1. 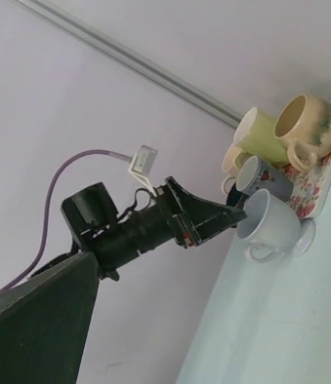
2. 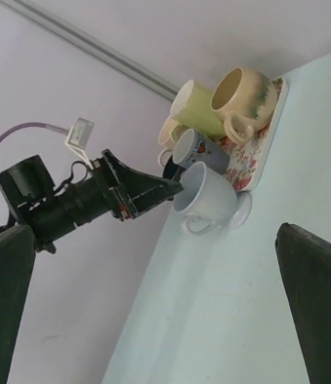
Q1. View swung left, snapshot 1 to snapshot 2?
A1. No

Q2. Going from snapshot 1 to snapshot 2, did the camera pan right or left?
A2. Right

